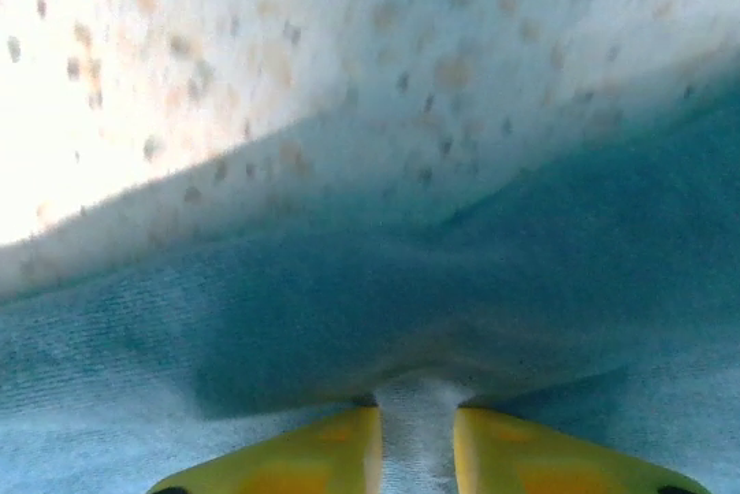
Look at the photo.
In this picture, the cloth at column 643, row 301 is left of the gripper or right?
right
In the tool frame, what's the up-or-down component of the offset to the cloth at column 643, row 301 from the tool axis?
3 cm up
